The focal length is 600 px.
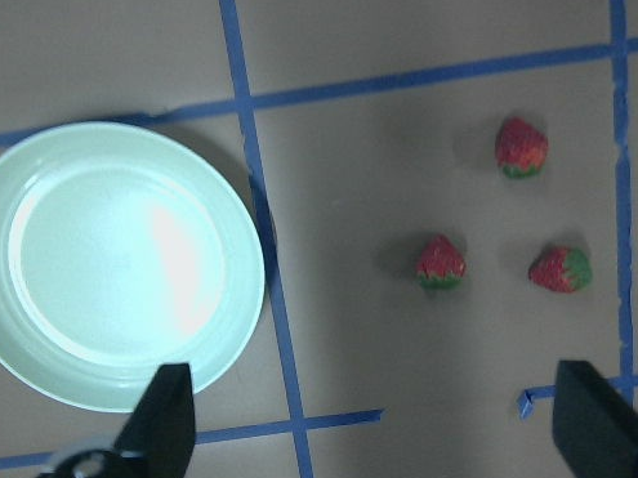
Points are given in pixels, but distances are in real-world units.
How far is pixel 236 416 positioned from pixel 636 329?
292 mm

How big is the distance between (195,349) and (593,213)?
0.285 meters

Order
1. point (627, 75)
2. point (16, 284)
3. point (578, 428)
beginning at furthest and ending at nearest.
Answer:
1. point (16, 284)
2. point (627, 75)
3. point (578, 428)

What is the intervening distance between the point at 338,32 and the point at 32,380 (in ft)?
1.003

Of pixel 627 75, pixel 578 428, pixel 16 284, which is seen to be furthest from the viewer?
pixel 16 284

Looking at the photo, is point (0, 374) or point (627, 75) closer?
point (627, 75)

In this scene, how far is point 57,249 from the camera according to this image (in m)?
0.404

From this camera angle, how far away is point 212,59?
0.379m

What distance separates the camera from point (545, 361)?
1.405 ft

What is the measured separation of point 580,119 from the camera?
0.386 metres

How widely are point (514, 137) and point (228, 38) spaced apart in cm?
18.7

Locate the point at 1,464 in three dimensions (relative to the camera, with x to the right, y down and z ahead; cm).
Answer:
(-23.8, 16.9, 45.5)

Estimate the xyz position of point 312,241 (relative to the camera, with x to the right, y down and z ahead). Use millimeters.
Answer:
(-4, 2, 407)

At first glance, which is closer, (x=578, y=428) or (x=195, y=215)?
(x=578, y=428)

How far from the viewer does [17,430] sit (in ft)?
1.462

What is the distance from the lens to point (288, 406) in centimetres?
43.9

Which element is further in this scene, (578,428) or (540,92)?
(540,92)

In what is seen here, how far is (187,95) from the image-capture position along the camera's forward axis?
0.385 m

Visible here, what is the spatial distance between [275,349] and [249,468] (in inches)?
3.88

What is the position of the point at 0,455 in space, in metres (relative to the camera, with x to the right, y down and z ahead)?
(-0.237, 0.161, 0.452)

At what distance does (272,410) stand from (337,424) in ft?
0.159

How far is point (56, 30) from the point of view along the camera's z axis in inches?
14.81

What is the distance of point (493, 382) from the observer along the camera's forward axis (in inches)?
17.04
